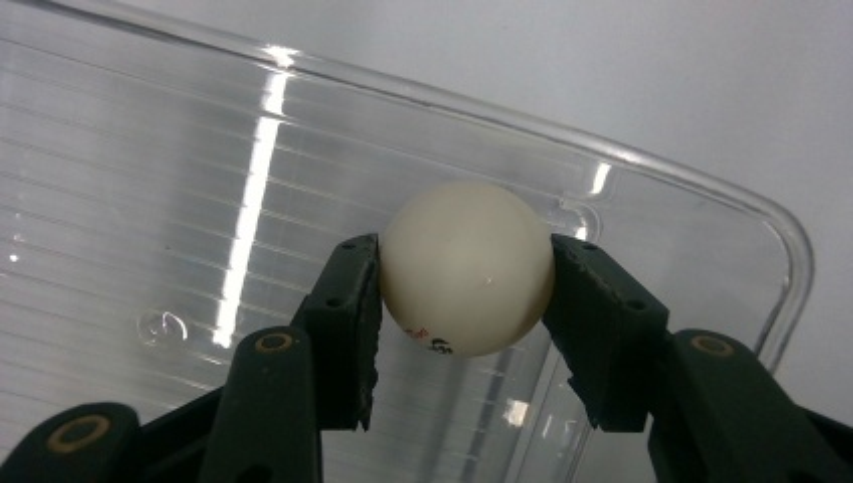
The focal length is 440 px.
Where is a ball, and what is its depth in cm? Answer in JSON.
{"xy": [467, 266], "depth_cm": 7.5}
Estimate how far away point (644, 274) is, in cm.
14.4
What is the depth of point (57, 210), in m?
0.14
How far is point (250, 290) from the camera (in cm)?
14.5
